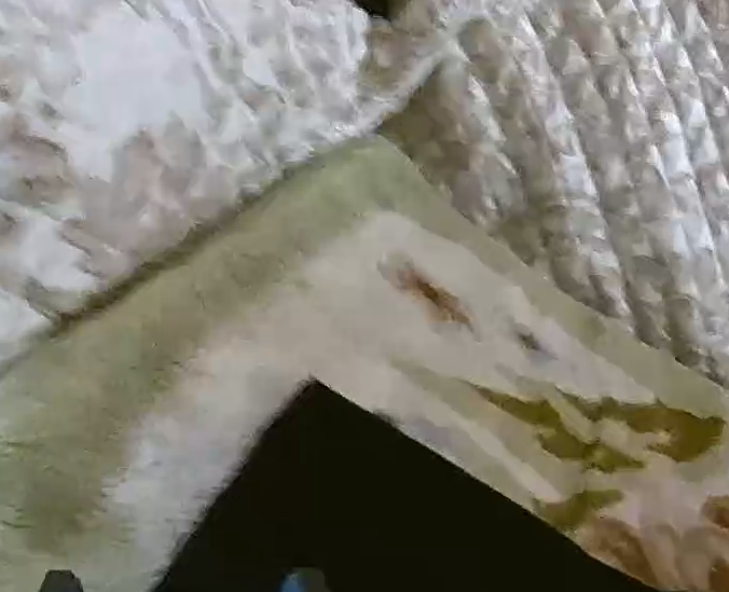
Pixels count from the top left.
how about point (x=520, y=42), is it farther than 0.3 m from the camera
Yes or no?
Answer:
yes
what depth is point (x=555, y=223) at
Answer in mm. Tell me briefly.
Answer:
Point (x=555, y=223) sits 541 mm from the camera.
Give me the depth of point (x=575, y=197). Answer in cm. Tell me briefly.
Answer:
In camera coordinates, point (x=575, y=197) has a depth of 53.3 cm.
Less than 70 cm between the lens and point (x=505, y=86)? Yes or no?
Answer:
yes
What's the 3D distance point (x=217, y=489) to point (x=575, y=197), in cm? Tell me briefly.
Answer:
Point (x=217, y=489) and point (x=575, y=197) sit about 42.9 cm from each other.
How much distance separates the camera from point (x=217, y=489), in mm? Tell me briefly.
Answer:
The z-distance from the camera to point (x=217, y=489) is 195 mm.
